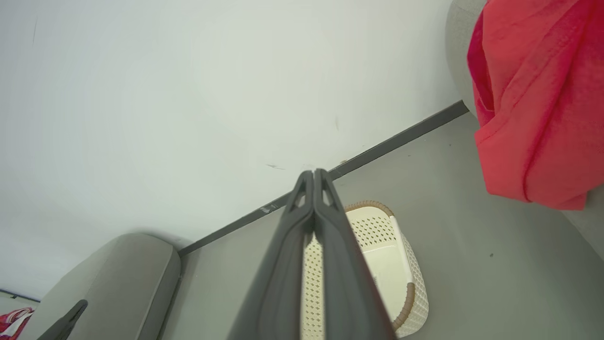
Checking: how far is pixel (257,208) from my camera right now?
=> Close to 37.5 in.
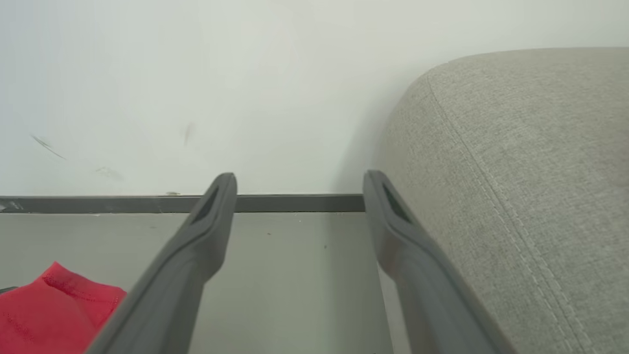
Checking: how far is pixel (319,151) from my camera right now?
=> Close to 20.2 in.
